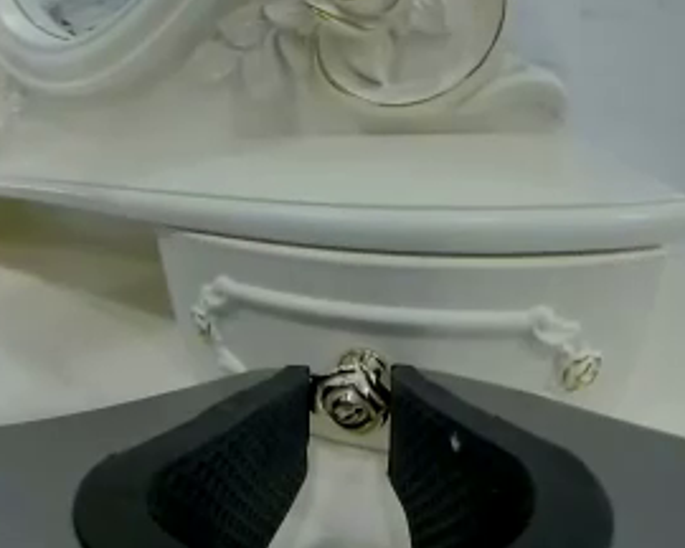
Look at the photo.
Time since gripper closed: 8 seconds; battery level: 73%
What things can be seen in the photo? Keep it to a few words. White furniture, drawer, handle, knob, carved ornament, gripper
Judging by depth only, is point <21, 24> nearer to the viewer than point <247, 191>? no
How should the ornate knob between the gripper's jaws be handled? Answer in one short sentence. Grip it firmly but gently so its decorative finish isn't scratched, and pull it straight out.
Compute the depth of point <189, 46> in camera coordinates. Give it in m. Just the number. 0.22
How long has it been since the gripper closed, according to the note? 8 seconds
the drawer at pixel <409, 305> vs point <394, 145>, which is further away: point <394, 145>
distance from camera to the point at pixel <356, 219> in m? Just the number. 0.10
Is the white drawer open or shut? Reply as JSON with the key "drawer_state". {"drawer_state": "shut"}
